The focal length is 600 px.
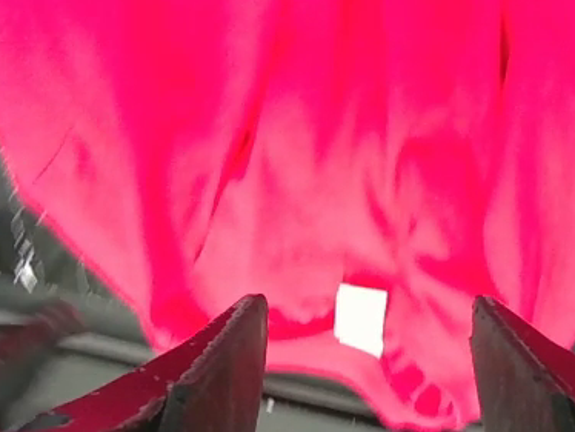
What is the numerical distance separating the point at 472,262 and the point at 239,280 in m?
0.12

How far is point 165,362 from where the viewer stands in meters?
0.10

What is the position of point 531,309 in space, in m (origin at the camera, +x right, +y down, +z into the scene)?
(0.110, 0.042, 0.260)

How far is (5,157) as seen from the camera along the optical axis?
33.3cm

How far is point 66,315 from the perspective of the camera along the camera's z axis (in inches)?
15.13

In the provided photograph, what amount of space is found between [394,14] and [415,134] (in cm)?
5.2

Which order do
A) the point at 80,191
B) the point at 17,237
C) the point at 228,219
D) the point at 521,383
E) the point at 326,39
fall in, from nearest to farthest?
the point at 521,383 < the point at 326,39 < the point at 228,219 < the point at 80,191 < the point at 17,237

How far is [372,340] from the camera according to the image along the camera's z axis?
311 millimetres

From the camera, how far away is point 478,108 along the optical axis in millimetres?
239

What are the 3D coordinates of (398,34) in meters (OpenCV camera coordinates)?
(0.044, -0.072, 0.236)

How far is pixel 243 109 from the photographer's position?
10.83 inches

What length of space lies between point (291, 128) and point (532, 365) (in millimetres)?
196

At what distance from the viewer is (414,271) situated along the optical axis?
0.28 metres

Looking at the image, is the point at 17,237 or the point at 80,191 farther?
the point at 17,237

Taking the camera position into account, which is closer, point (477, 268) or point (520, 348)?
point (520, 348)

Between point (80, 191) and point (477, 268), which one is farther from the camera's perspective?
point (80, 191)

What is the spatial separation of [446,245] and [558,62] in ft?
0.31

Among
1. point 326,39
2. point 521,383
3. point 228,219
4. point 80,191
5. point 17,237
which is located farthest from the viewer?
point 17,237

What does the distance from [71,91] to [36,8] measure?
3.8cm

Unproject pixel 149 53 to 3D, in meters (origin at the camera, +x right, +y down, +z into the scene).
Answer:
(-0.059, -0.071, 0.275)

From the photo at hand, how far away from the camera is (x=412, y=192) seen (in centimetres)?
27.1

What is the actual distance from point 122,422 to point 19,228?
0.32m

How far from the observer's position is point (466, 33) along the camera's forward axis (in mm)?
226
